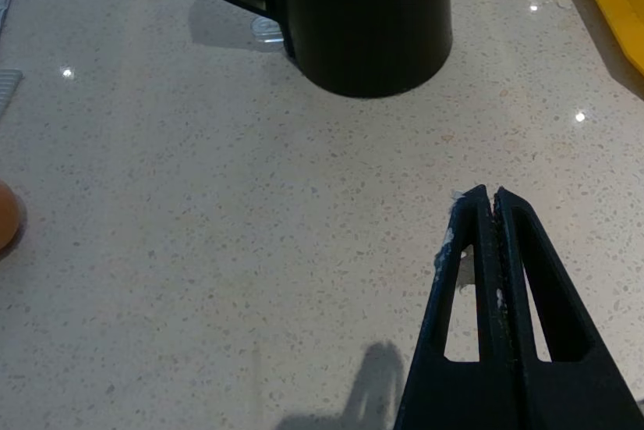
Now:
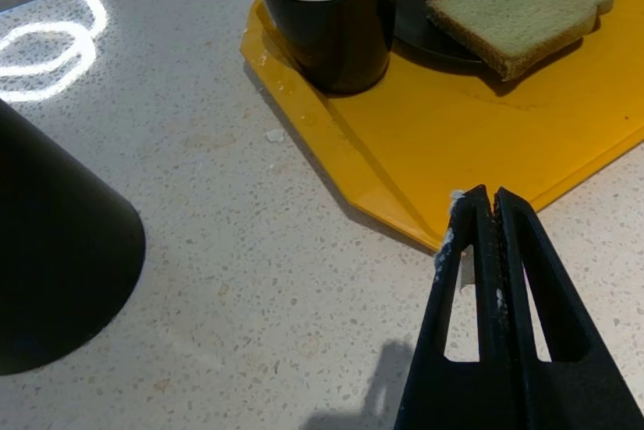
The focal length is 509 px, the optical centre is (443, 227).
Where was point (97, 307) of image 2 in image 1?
[418, 69]
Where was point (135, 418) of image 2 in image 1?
[424, 152]
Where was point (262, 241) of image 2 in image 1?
[539, 71]
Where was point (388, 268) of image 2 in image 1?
[636, 120]
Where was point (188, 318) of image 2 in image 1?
[474, 103]
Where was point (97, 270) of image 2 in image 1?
[432, 40]
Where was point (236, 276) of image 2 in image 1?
[515, 88]
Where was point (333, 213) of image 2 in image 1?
[600, 69]
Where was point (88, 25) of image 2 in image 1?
out of view
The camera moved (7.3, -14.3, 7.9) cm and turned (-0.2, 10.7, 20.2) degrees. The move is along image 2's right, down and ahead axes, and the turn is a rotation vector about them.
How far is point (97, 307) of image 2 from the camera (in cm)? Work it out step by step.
Same point in image 1: (418, 69)
Lens distortion: small
With the camera's turn undone = (418, 69) rotated by (0.2, -10.7, -20.2) degrees = (266, 97)
Parallax in y = 97 - 307 = -210 px
Pixels from centre = 97 - 227 = -130 px
Depth = (focal length * move down - pixels from centre * move ahead) / parallax = (509 * (-14.3) - (-130) * 7.9) / (-210) = (-7278.7 - (-1027)) / (-210) = -6251.7 / (-210) = 29.8 cm
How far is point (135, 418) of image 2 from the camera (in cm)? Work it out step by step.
Same point in image 1: (424, 152)
Lens distortion: small
With the camera's turn undone = (424, 152) rotated by (0.2, -10.7, -20.2) degrees = (303, 176)
Parallax in y = 176 - 418 = -242 px
Pixels from centre = 176 - 227 = -51 px
Depth = (focal length * move down - pixels from centre * move ahead) / parallax = (509 * (-14.3) - (-51) * 7.9) / (-242) = (-7278.7 - (-402.9)) / (-242) = -6875.8 / (-242) = 28.4 cm
